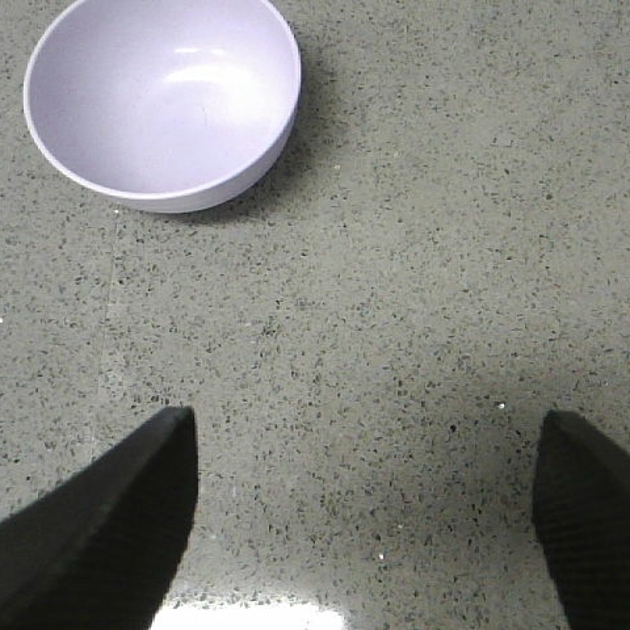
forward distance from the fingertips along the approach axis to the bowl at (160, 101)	28.6 centimetres
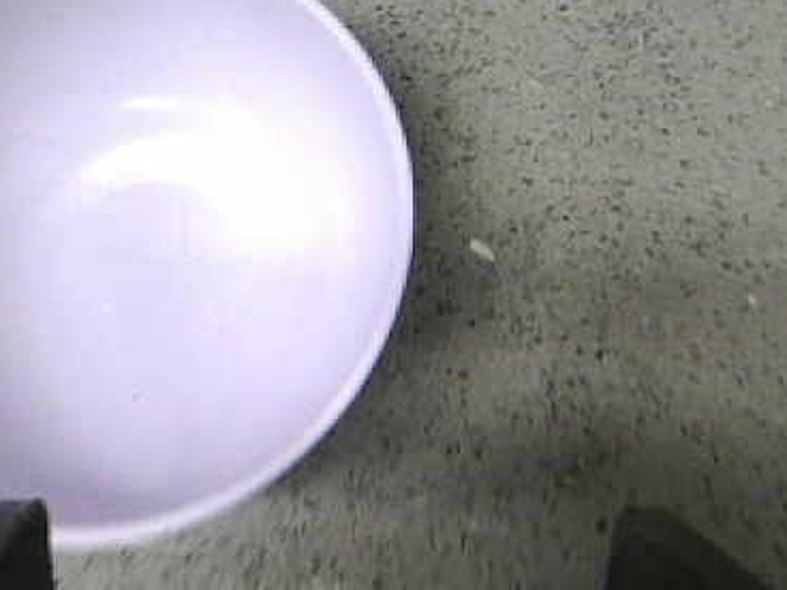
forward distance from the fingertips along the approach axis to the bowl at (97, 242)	16.6 centimetres
